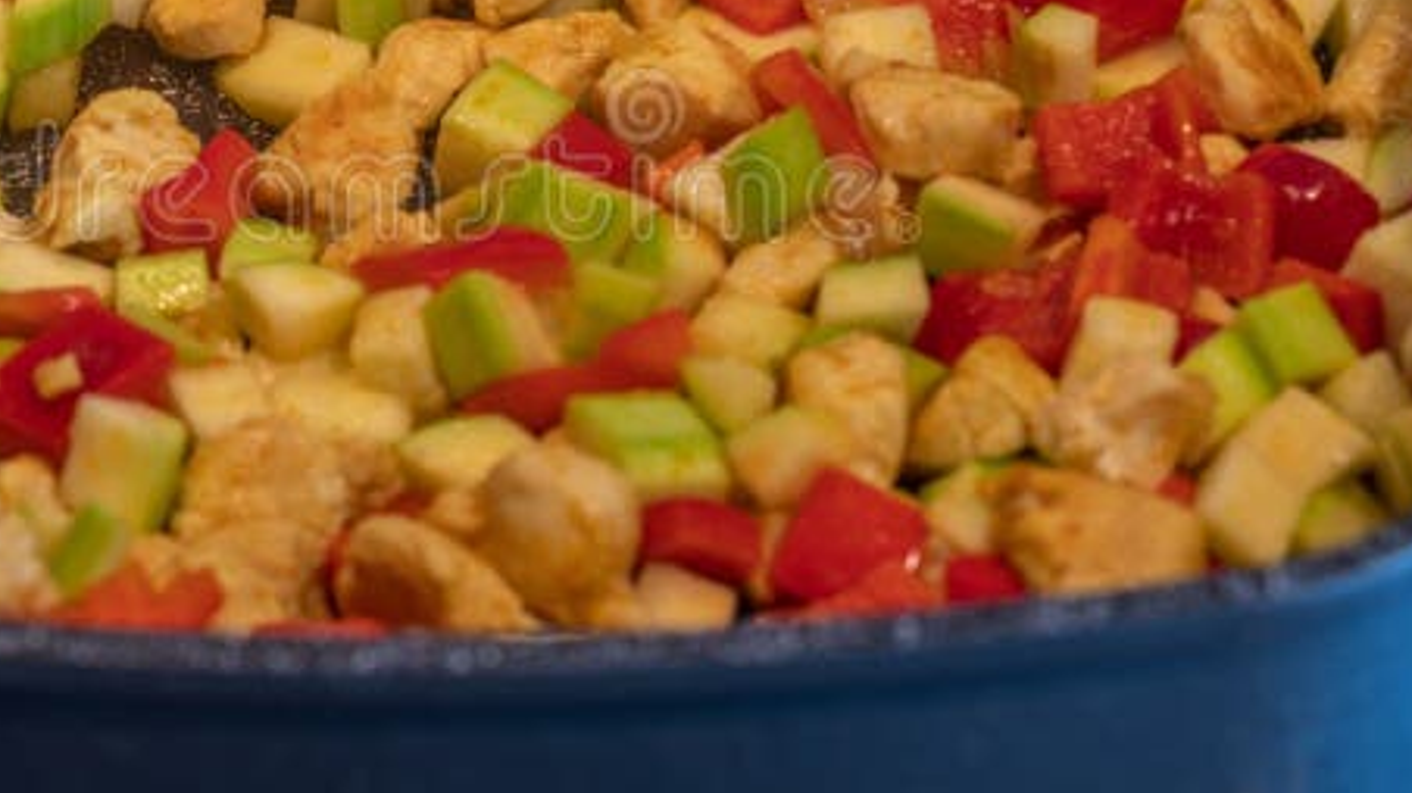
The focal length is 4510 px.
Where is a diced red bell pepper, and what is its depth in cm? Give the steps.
Location: (473, 254)
Endpoints: (354, 270), (570, 254)
Size in pixels = √((570 - 354)² + (270 - 254)²) = 217 px
Real size ≈ 2.4 cm
Distance = focal length × real size / size in pixels = 4510 × 2.4 / 217 = 49.9 cm
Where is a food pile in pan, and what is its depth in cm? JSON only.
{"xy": [482, 151], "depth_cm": 51.4}
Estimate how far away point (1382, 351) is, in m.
0.48
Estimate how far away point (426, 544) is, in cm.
44.9
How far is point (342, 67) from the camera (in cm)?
53.7
